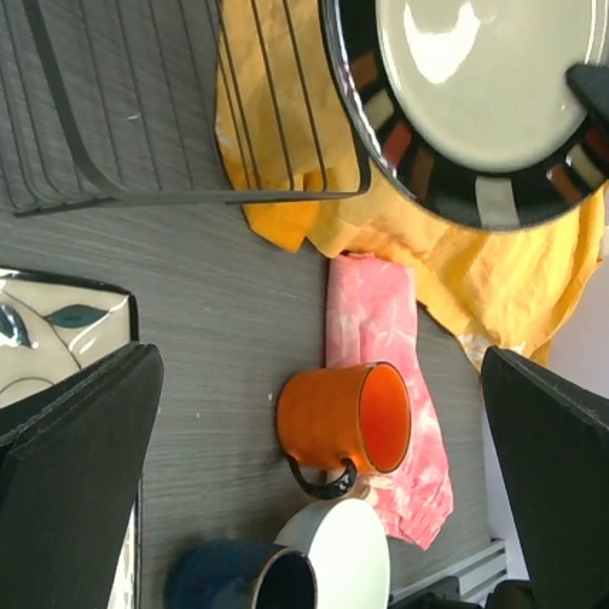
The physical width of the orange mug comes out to 11.5 centimeters.
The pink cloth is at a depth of 55.5 centimeters.
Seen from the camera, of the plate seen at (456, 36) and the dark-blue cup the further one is the dark-blue cup.
